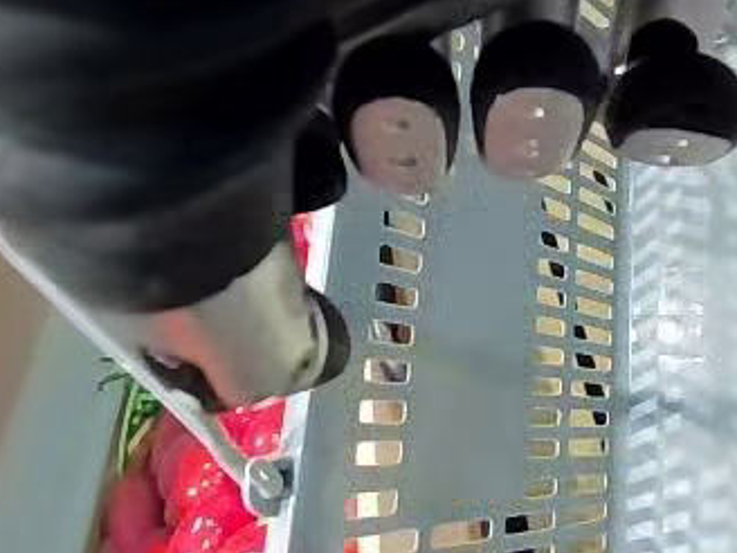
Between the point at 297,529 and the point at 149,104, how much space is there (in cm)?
15.9

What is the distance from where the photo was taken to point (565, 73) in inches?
3.43

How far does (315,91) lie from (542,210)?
8.96 inches

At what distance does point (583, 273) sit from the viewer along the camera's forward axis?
0.296 m

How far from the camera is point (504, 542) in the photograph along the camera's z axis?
24.8 cm

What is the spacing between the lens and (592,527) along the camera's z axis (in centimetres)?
28.8

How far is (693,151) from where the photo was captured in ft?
0.337

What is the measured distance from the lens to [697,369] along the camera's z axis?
0.285m

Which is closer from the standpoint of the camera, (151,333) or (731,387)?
(151,333)

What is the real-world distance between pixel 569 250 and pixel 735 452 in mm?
101

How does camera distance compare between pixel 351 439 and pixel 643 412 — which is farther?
pixel 643 412

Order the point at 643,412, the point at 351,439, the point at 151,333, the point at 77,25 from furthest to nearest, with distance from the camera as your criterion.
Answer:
the point at 643,412 > the point at 351,439 > the point at 151,333 > the point at 77,25

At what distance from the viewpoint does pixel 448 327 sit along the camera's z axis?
23.8 centimetres

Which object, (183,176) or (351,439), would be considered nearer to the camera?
(183,176)

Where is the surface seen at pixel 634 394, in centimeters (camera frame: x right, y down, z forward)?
(11.7, 5.1, 30.0)

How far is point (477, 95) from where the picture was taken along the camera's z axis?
0.315 feet

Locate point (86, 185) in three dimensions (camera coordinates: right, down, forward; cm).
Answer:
(-2.6, -0.9, 6.4)

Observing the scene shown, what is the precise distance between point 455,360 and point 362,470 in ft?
0.170

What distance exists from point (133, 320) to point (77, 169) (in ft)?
0.077

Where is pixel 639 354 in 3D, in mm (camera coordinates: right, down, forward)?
(120, 34, 302)

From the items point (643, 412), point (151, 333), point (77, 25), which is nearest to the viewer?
point (77, 25)

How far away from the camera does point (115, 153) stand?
0.203 ft

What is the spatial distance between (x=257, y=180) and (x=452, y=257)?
0.179 meters
